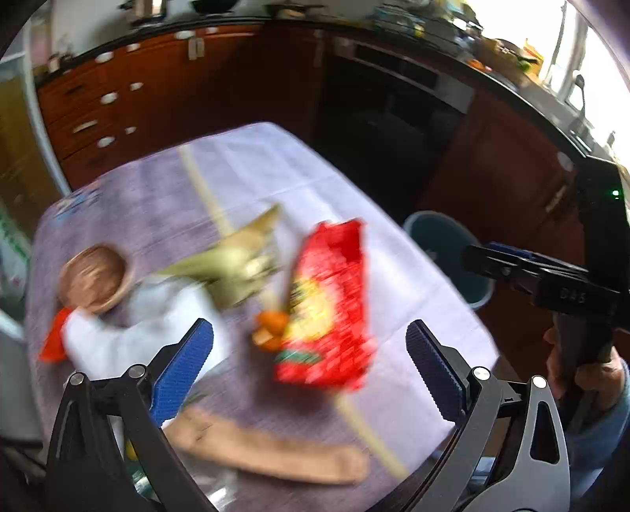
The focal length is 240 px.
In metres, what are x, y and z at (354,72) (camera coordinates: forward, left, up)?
(0.702, -0.171, 0.683)

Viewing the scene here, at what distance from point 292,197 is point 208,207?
0.120 metres

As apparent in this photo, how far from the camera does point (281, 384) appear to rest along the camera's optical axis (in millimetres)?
198

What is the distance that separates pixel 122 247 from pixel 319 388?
29.2 centimetres

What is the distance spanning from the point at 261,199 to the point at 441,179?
61.4 cm

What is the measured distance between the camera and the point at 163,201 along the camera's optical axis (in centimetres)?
30.5

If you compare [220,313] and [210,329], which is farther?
[220,313]

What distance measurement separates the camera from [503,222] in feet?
1.779

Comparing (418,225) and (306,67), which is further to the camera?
(306,67)

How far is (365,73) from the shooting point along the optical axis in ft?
2.206

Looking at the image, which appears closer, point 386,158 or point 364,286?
point 364,286

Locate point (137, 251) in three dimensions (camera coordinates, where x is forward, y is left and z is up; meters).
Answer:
(0.251, 0.217, 0.006)

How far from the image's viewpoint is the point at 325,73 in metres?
0.803

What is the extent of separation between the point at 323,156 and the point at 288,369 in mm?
1081

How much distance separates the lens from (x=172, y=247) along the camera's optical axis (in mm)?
265

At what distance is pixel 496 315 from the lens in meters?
0.665

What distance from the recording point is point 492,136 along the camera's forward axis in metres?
0.456
